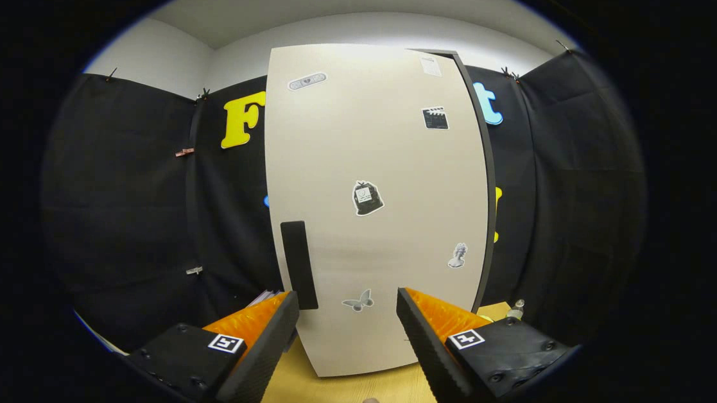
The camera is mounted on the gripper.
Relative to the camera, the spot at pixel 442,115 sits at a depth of 323 mm.
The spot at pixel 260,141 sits 869 mm from the camera.
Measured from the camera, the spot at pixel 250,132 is 871 mm away.
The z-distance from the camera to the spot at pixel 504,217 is 851 mm.
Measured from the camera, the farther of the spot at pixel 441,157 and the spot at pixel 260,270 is the spot at pixel 260,270.
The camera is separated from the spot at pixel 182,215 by 786 mm.
